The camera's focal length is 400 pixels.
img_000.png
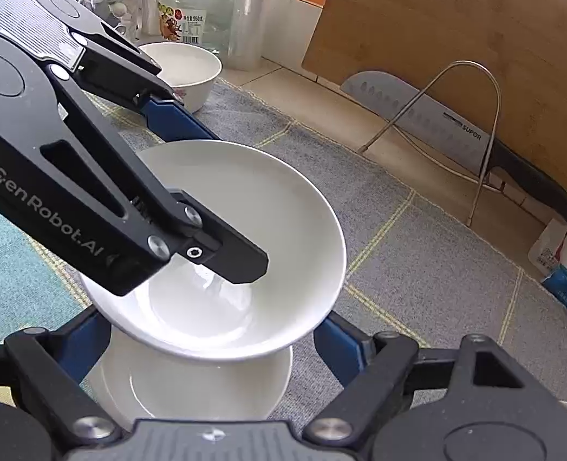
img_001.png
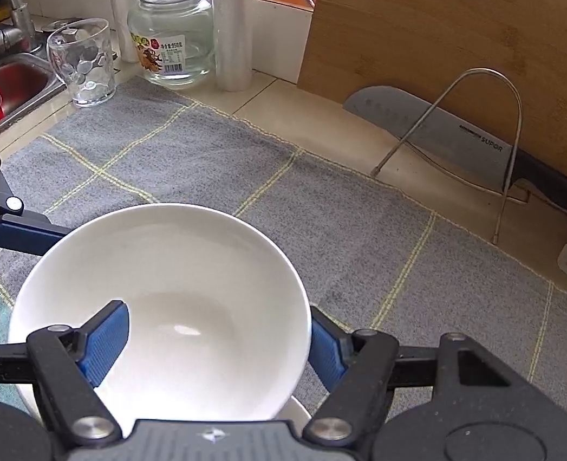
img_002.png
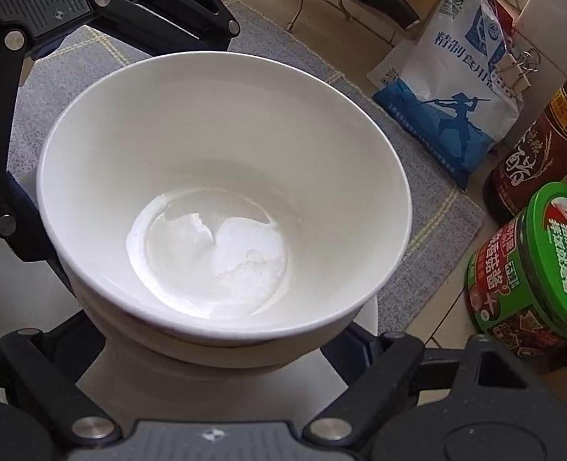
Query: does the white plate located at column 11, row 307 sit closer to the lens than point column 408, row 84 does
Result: yes
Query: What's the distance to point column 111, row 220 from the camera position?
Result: 4.7 in
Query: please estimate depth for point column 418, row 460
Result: 2.0 in
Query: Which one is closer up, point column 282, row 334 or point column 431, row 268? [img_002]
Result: point column 282, row 334
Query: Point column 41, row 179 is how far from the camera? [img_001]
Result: 14.6 in
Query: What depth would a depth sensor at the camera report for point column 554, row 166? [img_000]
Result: 14.1 in
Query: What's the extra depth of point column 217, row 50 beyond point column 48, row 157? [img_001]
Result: 2.9 in
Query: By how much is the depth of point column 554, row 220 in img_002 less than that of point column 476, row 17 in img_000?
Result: 5.3 in
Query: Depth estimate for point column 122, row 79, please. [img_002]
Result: 4.5 in
